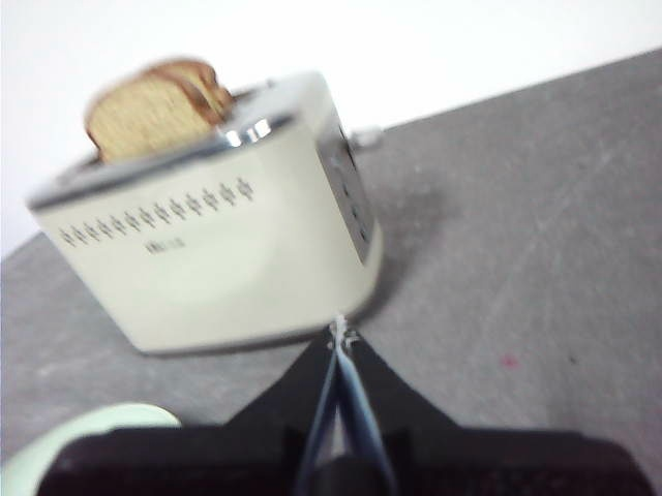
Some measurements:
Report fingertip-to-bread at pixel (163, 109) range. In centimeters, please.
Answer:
Approx. 28.9 cm.
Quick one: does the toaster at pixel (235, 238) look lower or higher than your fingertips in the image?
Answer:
Higher.
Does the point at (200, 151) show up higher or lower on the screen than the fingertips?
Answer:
Higher.
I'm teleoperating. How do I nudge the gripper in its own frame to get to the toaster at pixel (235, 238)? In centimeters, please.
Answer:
7.4 cm left / 4.3 cm down / 19.8 cm forward.
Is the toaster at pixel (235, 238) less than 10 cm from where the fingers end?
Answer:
No.
